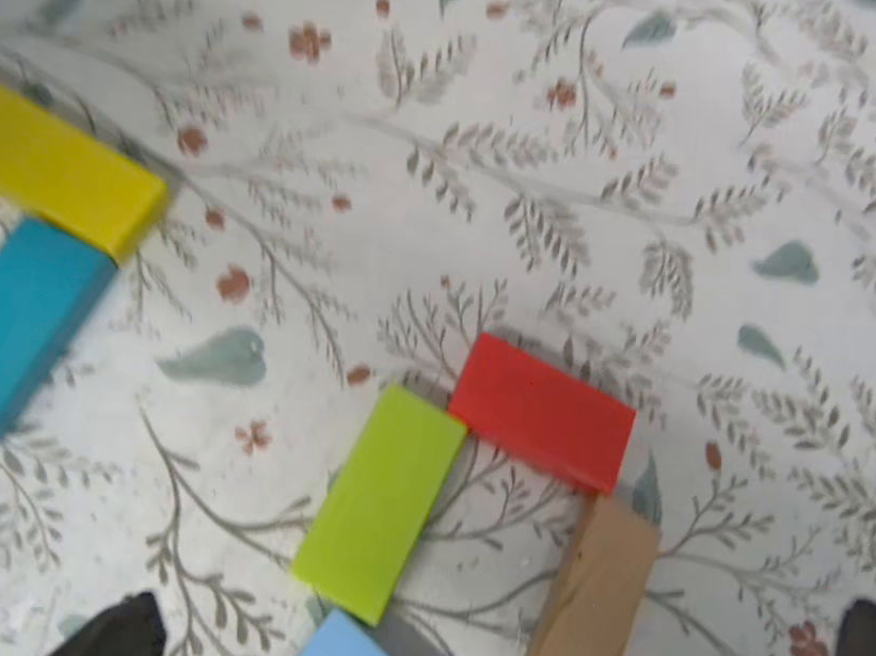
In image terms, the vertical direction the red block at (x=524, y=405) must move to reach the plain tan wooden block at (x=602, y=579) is down.
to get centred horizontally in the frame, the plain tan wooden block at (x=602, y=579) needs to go left.
